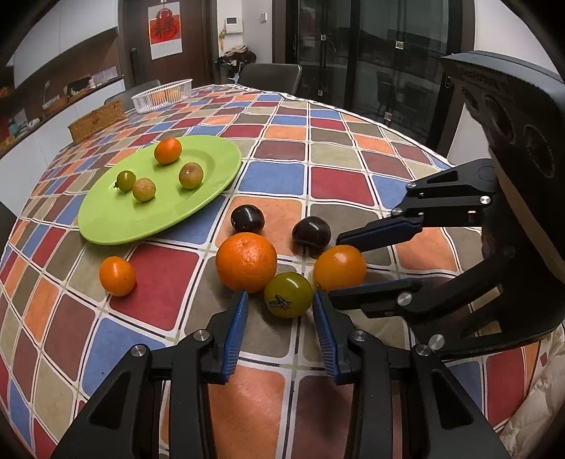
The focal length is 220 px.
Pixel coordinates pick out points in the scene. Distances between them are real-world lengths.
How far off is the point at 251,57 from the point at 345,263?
7.474ft

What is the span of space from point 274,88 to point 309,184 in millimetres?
609

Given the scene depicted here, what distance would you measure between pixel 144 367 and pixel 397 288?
11.3 cm

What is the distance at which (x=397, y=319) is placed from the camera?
127 mm

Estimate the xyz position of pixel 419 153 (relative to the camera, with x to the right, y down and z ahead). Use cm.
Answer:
(25.9, -16.2, 32.1)

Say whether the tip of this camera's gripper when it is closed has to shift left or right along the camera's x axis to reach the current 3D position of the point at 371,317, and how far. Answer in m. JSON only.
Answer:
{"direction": "right", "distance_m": 0.048}

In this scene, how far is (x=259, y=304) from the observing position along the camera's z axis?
0.14 meters

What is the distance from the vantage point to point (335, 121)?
0.39 m

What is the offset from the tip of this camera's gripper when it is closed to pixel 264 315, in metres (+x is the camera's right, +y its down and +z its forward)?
(-0.010, 0.013, 0.003)

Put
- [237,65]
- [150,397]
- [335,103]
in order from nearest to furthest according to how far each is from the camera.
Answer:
[150,397] → [335,103] → [237,65]

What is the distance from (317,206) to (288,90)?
58.7cm

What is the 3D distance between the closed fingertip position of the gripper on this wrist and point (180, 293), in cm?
7.3

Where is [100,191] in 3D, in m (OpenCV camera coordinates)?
(-0.240, -0.065, 0.211)

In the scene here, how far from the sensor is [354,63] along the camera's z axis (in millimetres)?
1017

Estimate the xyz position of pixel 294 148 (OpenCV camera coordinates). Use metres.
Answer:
(0.021, -0.133, 0.293)

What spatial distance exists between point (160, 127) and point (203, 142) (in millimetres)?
254

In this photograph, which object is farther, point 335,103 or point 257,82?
point 335,103

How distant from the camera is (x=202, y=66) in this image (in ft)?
5.50

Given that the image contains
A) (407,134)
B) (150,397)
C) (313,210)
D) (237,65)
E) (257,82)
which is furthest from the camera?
(237,65)

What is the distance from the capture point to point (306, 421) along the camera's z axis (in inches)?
3.47

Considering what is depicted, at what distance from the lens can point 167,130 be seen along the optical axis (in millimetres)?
384

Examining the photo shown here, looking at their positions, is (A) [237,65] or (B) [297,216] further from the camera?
(A) [237,65]

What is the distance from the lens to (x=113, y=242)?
0.15 meters

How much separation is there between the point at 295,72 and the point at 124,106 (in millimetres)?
926

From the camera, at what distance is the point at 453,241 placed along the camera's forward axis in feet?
0.58

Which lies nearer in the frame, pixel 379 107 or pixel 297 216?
pixel 297 216

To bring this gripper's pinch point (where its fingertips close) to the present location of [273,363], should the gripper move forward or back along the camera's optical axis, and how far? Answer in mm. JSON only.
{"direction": "back", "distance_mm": 18}
